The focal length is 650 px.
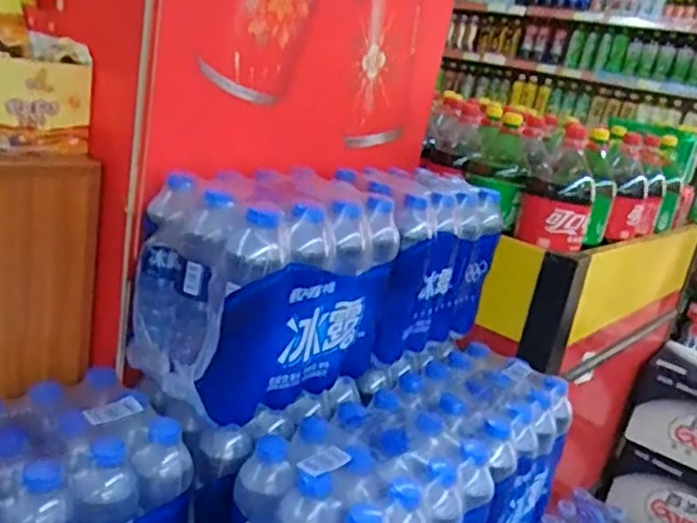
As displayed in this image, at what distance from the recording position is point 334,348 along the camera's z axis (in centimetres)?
74.7

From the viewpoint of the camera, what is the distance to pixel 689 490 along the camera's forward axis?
1.426 m

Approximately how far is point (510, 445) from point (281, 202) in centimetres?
40.8

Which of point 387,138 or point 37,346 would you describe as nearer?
point 37,346

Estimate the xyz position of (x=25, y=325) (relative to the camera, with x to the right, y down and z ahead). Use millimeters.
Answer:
(-363, 72, 719)

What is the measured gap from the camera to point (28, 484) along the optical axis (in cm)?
55.9

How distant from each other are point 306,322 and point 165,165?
245mm

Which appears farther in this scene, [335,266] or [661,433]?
[661,433]

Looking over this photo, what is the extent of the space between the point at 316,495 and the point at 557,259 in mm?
538

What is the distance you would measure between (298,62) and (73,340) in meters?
0.430

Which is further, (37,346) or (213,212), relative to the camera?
(37,346)

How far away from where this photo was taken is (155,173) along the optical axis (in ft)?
2.395

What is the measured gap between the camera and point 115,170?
704 mm

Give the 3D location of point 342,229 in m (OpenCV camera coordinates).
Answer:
(-0.007, -0.036, 0.722)

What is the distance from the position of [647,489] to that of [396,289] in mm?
1028

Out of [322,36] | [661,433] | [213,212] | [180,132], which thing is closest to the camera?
[213,212]

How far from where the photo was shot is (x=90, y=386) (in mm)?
707

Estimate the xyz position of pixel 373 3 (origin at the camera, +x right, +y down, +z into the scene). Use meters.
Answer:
(0.032, -0.336, 0.846)

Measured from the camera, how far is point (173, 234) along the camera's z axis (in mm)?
671

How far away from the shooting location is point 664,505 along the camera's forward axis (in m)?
1.457

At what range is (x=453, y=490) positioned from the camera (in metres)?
0.691

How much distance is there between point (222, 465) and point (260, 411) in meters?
0.071

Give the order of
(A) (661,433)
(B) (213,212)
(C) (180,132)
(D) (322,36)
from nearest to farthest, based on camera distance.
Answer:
(B) (213,212) → (C) (180,132) → (D) (322,36) → (A) (661,433)
